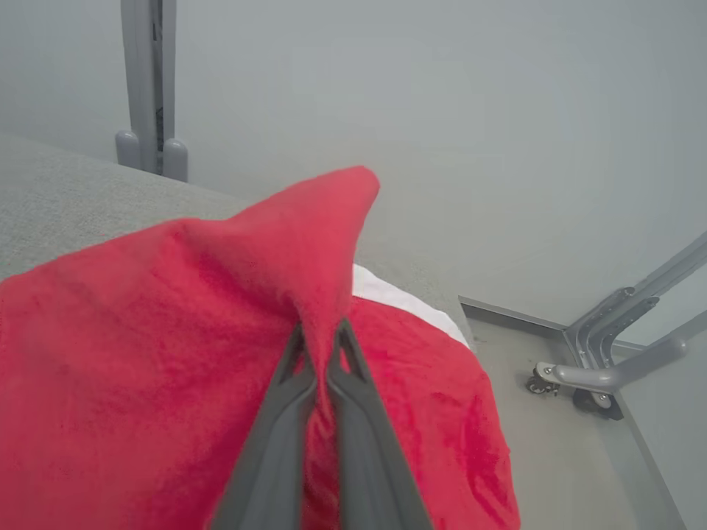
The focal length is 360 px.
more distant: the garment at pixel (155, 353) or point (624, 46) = point (624, 46)
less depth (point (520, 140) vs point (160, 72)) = point (160, 72)
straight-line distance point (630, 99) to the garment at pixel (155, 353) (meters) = 0.697
